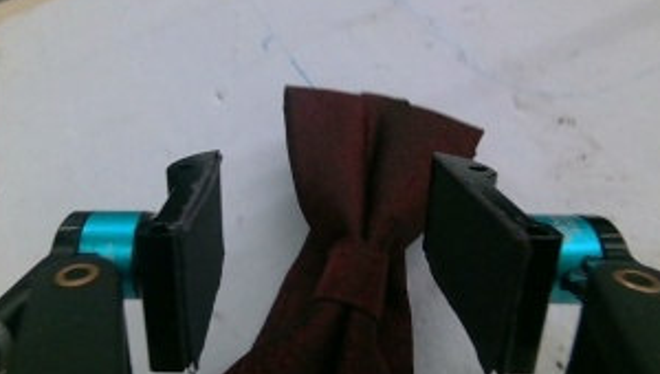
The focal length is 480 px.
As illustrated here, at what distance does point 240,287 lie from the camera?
13.5 cm

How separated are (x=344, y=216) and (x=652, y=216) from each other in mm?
85

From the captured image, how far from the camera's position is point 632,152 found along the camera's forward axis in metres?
0.15

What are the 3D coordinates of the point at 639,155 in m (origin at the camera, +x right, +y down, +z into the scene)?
(0.087, -0.009, 0.145)

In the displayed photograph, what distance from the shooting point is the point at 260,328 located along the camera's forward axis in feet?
0.41

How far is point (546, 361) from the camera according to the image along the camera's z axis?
0.11 m

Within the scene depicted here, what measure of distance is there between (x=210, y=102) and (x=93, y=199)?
0.184 ft

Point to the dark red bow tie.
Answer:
(353, 267)

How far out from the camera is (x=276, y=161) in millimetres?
160

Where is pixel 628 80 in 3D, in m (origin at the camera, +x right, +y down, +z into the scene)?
(0.095, -0.034, 0.162)

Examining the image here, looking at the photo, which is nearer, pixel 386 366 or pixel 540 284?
pixel 540 284

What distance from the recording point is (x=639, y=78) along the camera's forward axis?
6.36 inches

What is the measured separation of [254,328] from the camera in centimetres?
12.8

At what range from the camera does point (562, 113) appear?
15.7cm

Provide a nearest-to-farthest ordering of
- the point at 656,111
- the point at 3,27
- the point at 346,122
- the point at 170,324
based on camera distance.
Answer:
the point at 170,324
the point at 346,122
the point at 656,111
the point at 3,27

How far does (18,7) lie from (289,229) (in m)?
0.25

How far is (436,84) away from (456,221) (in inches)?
3.61

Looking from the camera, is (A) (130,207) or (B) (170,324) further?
(A) (130,207)
